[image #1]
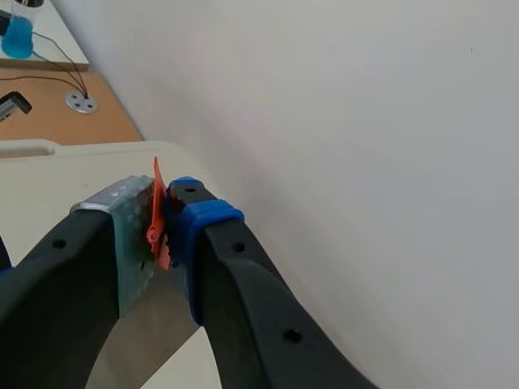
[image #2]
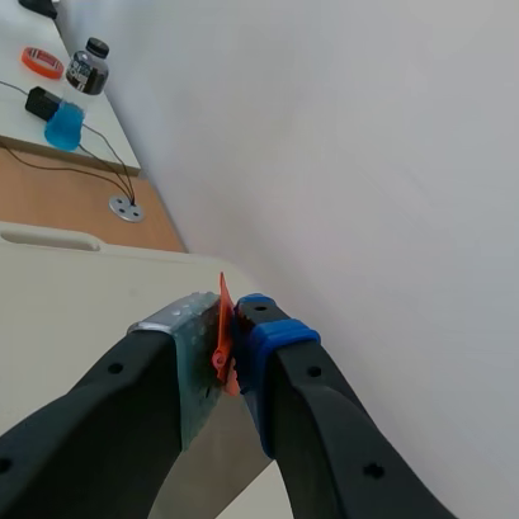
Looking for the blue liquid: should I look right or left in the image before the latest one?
Left
